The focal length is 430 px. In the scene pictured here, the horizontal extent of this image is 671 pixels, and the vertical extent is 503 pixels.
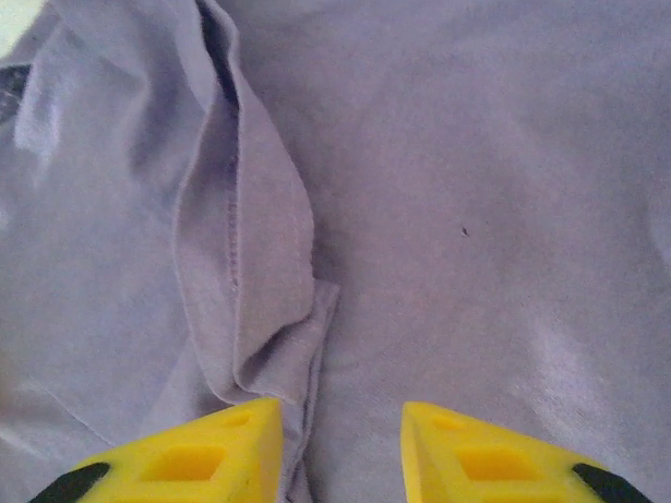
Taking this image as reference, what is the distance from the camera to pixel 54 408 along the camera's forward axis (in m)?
0.16

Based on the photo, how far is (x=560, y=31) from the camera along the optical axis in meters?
0.11

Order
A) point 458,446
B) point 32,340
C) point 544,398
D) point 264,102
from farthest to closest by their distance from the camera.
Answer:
point 32,340
point 264,102
point 544,398
point 458,446

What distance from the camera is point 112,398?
0.15m

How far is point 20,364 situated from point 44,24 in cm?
13.5

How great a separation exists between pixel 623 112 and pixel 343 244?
3.07 inches

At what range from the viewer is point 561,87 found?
4.23 inches

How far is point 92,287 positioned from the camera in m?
0.16

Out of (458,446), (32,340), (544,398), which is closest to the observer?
(458,446)

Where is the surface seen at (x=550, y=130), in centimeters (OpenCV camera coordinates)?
(5.4, -3.1, 10.8)

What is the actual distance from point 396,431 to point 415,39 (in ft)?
0.36

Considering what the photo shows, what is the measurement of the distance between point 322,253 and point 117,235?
0.08m

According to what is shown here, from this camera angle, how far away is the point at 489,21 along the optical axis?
11.5 centimetres

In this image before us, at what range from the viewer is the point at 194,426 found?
77 mm

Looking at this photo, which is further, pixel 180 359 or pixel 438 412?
pixel 180 359

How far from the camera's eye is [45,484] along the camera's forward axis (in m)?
0.16

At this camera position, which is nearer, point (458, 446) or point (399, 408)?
point (458, 446)

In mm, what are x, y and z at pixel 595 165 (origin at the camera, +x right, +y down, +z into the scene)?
(64, -21, 104)

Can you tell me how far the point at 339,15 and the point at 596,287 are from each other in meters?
0.10

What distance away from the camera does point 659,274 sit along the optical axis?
98 millimetres

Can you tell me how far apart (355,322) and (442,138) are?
57 millimetres

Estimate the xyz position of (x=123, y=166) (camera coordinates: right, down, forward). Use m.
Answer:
(-0.077, -0.031, 0.157)
